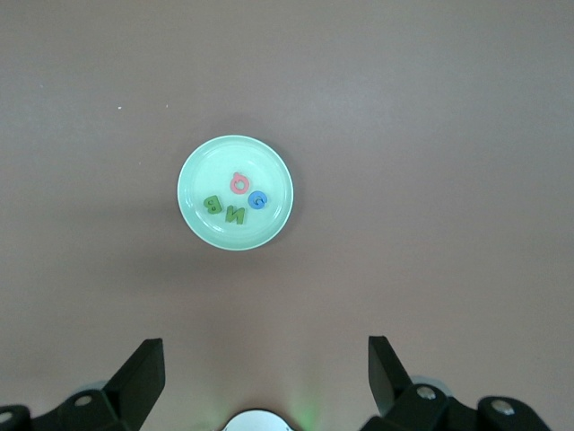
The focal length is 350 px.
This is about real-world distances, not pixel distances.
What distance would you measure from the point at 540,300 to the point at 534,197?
20.3 centimetres

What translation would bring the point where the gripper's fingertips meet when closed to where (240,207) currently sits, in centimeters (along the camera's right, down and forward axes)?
(-7.5, -7.6, 45.5)

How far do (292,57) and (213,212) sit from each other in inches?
11.62

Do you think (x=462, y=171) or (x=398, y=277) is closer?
(x=462, y=171)

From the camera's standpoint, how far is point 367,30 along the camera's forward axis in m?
0.563

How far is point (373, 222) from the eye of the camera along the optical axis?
0.627 m

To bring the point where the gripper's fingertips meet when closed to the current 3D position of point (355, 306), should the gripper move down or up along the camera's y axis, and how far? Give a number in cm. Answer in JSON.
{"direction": "down", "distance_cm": 11.1}

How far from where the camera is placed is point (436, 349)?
2.227 ft

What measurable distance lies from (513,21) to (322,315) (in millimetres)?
599

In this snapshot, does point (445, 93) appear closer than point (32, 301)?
Yes

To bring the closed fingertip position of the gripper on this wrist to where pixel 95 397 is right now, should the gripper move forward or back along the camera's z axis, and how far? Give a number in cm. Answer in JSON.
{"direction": "back", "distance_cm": 5.8}

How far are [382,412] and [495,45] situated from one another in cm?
64.3

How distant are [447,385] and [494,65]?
60.6 cm

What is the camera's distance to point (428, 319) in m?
0.665

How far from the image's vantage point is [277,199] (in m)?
0.612

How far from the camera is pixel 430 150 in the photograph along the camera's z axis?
60.1 centimetres

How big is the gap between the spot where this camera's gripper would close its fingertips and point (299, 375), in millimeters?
587

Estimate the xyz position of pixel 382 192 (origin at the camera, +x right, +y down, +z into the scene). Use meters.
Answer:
(0.166, -0.043, 0.616)

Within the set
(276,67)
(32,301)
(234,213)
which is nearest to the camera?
(276,67)

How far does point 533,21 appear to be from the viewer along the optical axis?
559 mm

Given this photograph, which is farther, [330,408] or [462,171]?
[330,408]

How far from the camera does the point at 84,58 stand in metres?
0.573

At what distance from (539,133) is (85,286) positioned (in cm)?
86.8

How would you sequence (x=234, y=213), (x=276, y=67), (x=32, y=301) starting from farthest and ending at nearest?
(x=32, y=301), (x=234, y=213), (x=276, y=67)

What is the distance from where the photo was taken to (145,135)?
1.963ft

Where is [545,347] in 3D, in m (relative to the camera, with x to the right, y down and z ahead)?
(0.505, 0.256, 0.677)

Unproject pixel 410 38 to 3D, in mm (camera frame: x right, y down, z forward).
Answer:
(199, -293, 565)
